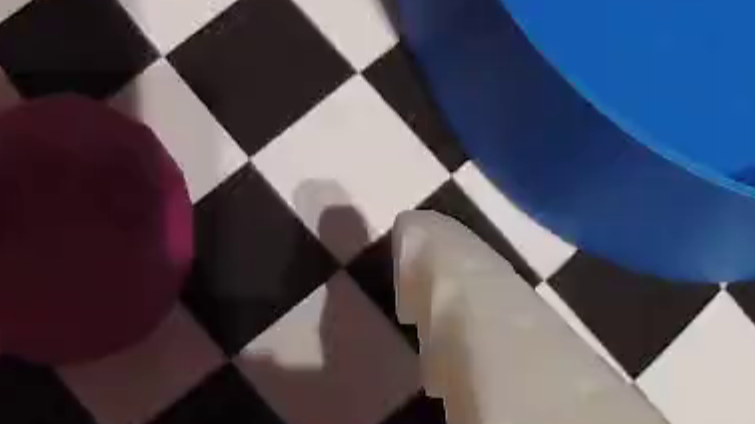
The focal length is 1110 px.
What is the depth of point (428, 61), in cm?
15.2
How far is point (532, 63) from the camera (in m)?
0.120
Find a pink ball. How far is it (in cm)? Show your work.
Position in the image: (56, 205)
Opposite edges: (16, 107), (105, 353)
Apparent size = sqrt((105 - 16)^2 + (353 - 107)^2) = 262 px
Real size ≈ 3.1 cm
Distance from the camera = focal length * real size / apparent size = 1110 * 3.1 / 262 = 13.1 cm
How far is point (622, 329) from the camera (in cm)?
14.6
